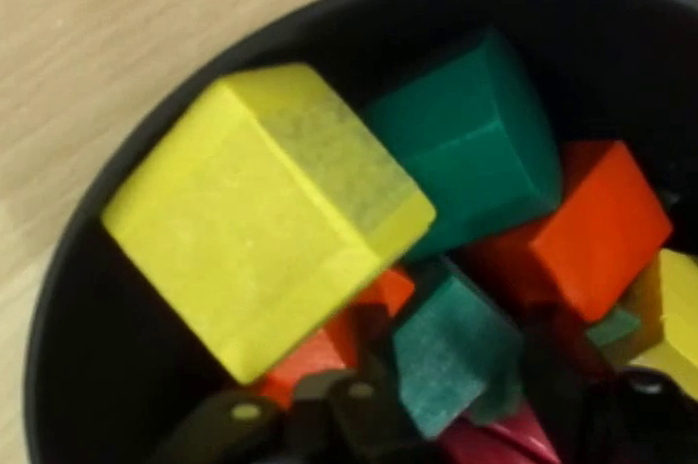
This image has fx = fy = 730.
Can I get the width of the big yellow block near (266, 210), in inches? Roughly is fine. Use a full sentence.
To grasp the big yellow block near (266, 210), the gripper must open about 2 inches.
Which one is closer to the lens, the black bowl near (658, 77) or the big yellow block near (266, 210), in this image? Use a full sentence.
Measured from the camera, the closer of the black bowl near (658, 77) and the big yellow block near (266, 210) is the big yellow block.
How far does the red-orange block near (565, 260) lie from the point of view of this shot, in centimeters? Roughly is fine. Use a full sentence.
Seen from the camera, the red-orange block near (565, 260) lies at a depth of 15 centimeters.
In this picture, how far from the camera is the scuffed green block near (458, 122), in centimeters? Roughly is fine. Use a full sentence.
The distance from the camera to the scuffed green block near (458, 122) is 13 centimeters.
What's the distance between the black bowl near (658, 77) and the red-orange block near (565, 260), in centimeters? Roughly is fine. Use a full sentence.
The direct distance between the black bowl near (658, 77) and the red-orange block near (565, 260) works out to 4 centimeters.
